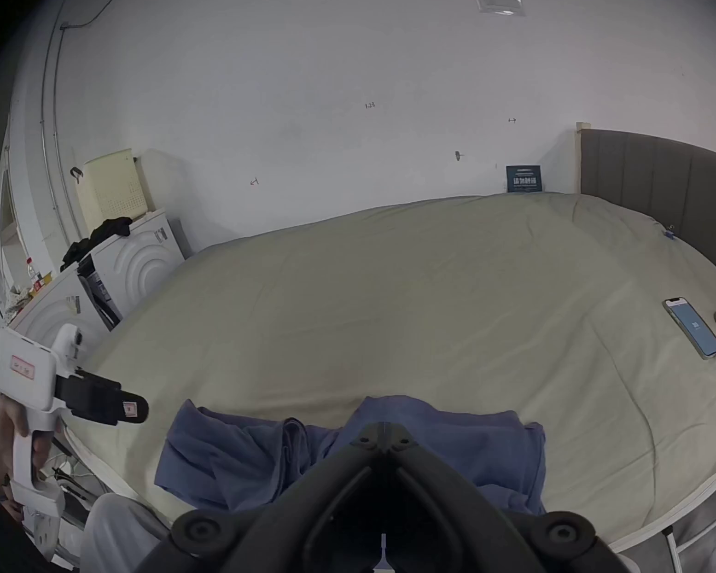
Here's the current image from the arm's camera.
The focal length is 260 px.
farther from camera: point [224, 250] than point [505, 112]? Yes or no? Yes.
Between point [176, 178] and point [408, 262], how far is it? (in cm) 151.5 centimeters.
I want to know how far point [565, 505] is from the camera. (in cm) 11.6 centimeters.
